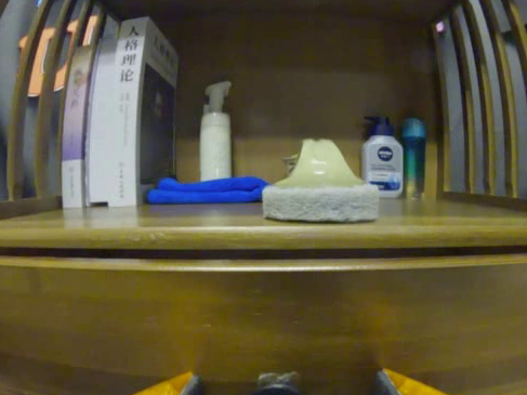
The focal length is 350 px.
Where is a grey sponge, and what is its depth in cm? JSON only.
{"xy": [292, 203], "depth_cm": 19.4}
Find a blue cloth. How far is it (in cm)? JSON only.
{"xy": [224, 191], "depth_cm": 37.8}
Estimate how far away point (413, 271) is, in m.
0.146
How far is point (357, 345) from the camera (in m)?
0.152
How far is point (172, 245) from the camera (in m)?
0.169
